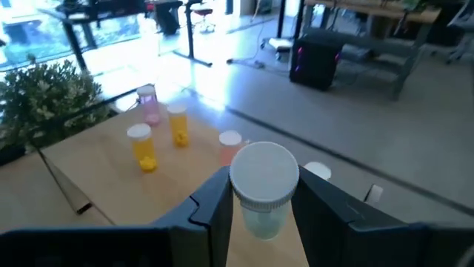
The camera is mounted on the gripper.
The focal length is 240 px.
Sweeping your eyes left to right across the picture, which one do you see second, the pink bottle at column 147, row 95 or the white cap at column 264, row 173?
the white cap
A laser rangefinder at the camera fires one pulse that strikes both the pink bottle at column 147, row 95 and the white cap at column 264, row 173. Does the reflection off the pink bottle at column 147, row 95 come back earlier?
no
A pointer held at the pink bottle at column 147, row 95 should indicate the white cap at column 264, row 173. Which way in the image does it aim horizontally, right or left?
right
